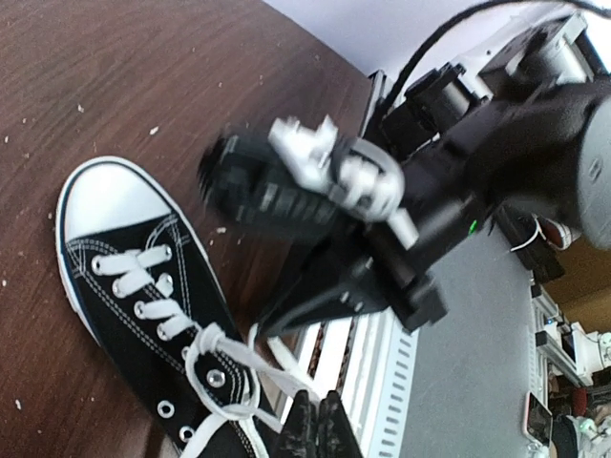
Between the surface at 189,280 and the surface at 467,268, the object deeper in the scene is the surface at 467,268.
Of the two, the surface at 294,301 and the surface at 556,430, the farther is the surface at 556,430.
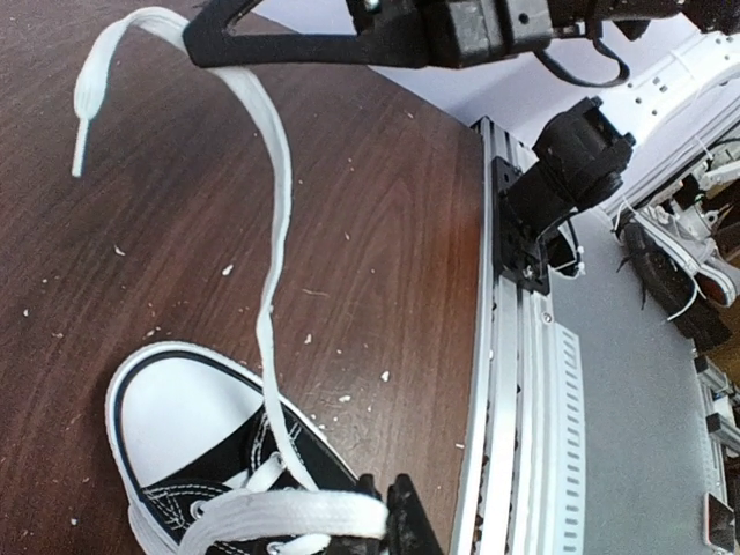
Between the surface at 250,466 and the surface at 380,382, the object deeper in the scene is the surface at 380,382.
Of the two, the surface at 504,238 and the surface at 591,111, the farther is the surface at 504,238.
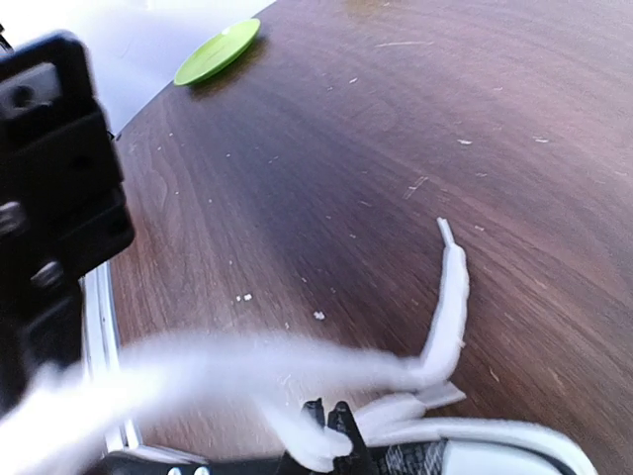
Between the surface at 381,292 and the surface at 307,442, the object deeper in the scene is the surface at 381,292.
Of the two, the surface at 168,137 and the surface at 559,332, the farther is the surface at 168,137.
